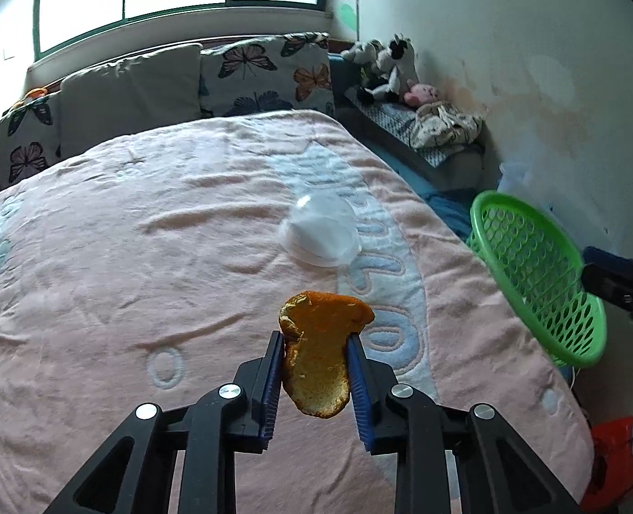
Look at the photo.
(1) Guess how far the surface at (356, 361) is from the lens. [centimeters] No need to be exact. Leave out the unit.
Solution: 10
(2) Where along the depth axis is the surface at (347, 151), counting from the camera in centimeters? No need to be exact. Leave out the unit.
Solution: 36
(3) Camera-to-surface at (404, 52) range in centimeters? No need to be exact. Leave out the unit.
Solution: 93
